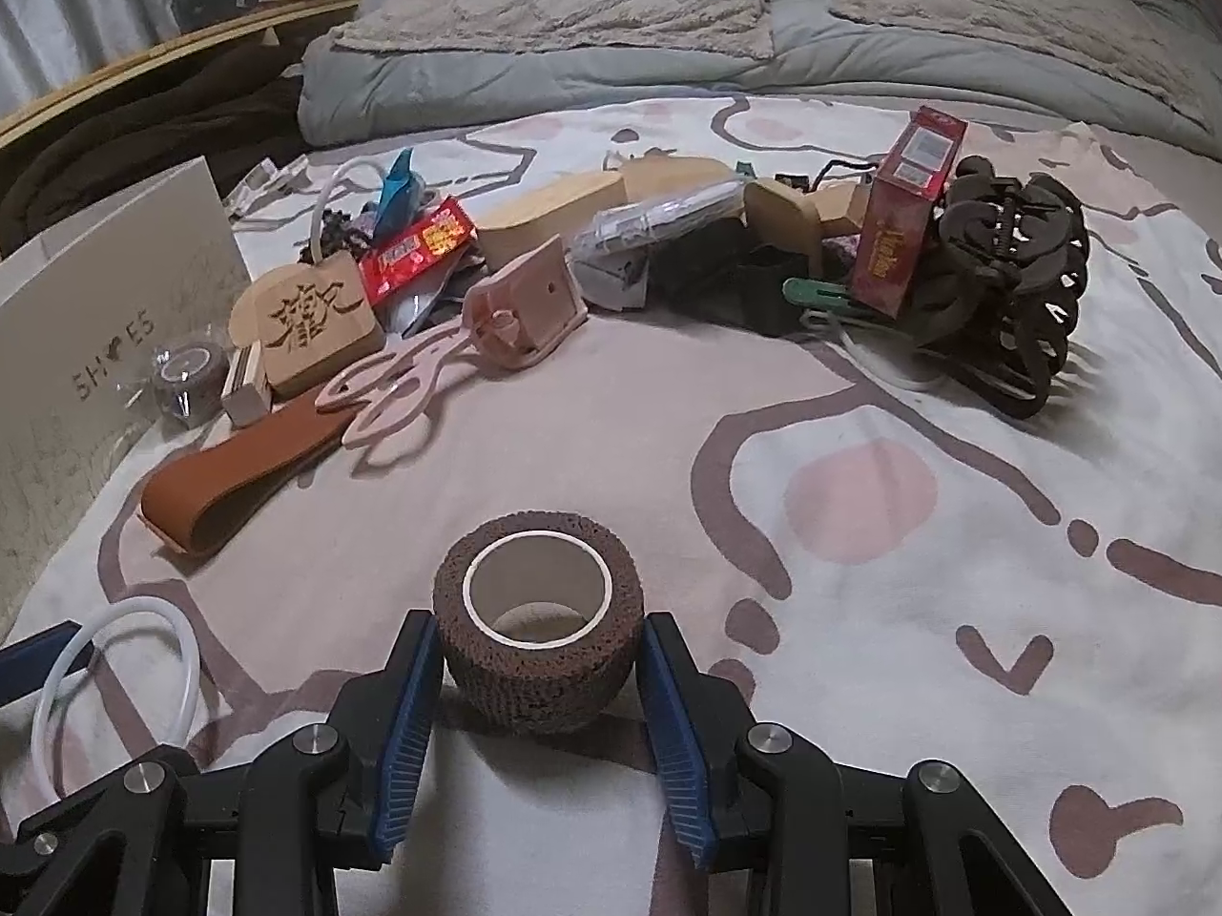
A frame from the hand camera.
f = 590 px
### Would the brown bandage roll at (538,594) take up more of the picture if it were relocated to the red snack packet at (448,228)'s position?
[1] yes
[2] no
[2]

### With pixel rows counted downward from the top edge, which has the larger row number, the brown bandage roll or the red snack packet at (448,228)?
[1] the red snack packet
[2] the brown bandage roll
[2]

